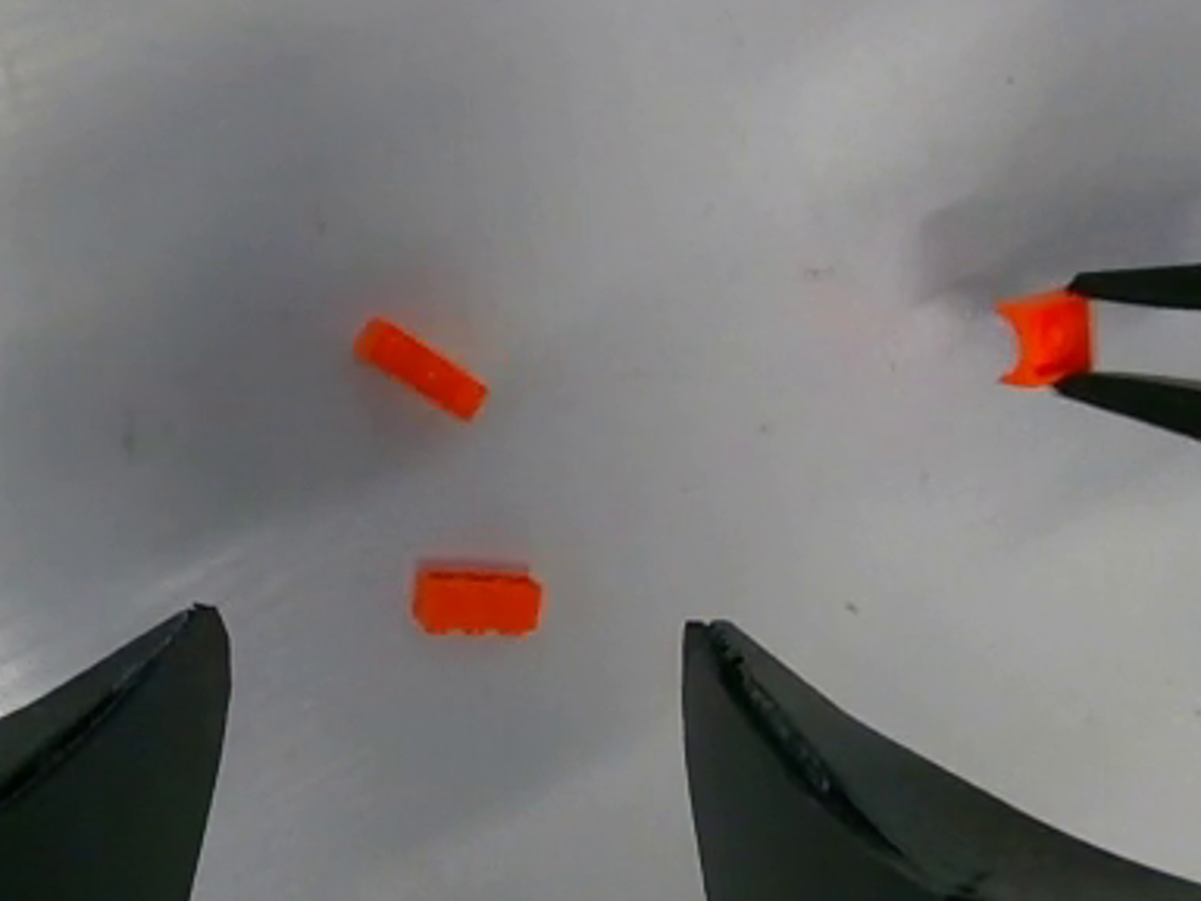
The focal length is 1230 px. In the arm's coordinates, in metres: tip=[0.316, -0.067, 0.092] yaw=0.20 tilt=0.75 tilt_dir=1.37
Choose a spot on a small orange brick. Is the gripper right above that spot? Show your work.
Small orange brick: pixel (458, 595)
Spot straight below the gripper: (313, 496)
Gap right in the picture ~ 0.027 m
Gap up in the picture ~ -0.021 m
Picture right, in the arm's axes = (cos(yaw), sin(yaw)) = (cos(0.20), sin(0.20)) = (0.980, 0.199)
Picture up, in the arm's axes = (-sin(yaw), cos(yaw)) = (-0.199, 0.980)
Move = gap right * picture right + gap up * picture up = 0.027 * (0.980, 0.199) + (-0.021) * (-0.199, 0.980) = (0.031, -0.015) m
New position = tip + move = (0.316, -0.067) + (0.031, -0.015) = (0.347, -0.082) m
Length of the move = sqrt(0.031**2 + (-0.015)**2) = 0.034 m
Lined up (within 0.02 m)? 0.034 >= 0.02, so no
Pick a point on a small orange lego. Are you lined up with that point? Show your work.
Small orange lego: pixel (1049, 320)
Spot straight below the gripper: (313, 496)
Gap right in the picture ~ 0.137 m
Gap up in the picture ~ 0.033 m
Picture right, in the arm's axes = (cos(yaw), sin(yaw)) = (cos(0.20), sin(0.20)) = (0.980, 0.199)
Picture up, in the arm's axes = (-sin(yaw), cos(yaw)) = (-0.199, 0.980)
Move = gap right * picture right + gap up * picture up = 0.137 * (0.980, 0.199) + 0.033 * (-0.199, 0.980) = (0.128, 0.060) m
New position = tip + move = (0.316, -0.067) + (0.128, 0.060) = (0.444, -0.007) m
Length of the move = sqrt(0.128**2 + 0.060**2) = 0.141 m
Lined up (within 0.02 m)? 0.141 >= 0.02, so no
